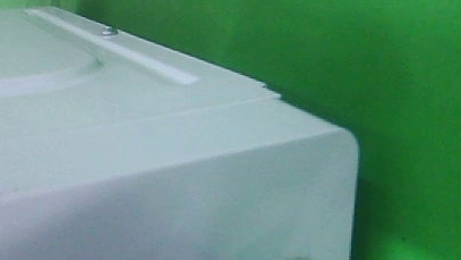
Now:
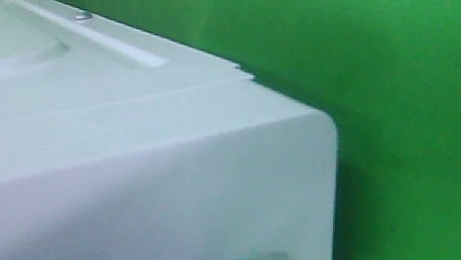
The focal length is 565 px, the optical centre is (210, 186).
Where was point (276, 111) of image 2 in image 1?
[308, 127]
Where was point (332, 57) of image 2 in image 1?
[356, 77]
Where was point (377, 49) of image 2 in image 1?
[401, 71]
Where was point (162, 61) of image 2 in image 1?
[192, 77]
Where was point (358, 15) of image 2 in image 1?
[383, 39]
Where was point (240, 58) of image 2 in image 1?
[264, 75]
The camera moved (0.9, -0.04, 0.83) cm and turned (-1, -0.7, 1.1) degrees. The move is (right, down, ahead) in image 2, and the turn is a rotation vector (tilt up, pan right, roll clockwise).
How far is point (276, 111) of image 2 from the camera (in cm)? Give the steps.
Same point in image 1: (308, 127)
Lens distortion: small
Without the rotation = (308, 127) rotated by (1, 0.7, -1.1) degrees = (314, 115)
Parallax in x = 314 - 276 = 38 px
Pixels from centre = 314 - 210 = 104 px
Depth = (focal length * move right - pixels from centre * move ahead) / parallax = (565 * 0.9 - 104 * 0.83) / 38 = (508.5 - 86.32) / 38 = 422.18 / 38 = 11.1 cm
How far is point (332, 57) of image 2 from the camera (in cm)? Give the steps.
Same point in image 1: (356, 77)
Lens distortion: small
Without the rotation = (356, 77) rotated by (1, 0.7, -1.1) degrees = (362, 63)
Parallax in x = 362 - 332 = 30 px
Pixels from centre = 362 - 210 = 152 px
Depth = (focal length * move right - pixels from centre * move ahead) / parallax = (565 * 0.9 - 152 * 0.83) / 30 = (508.5 - 126.16) / 30 = 382.34 / 30 = 12.7 cm
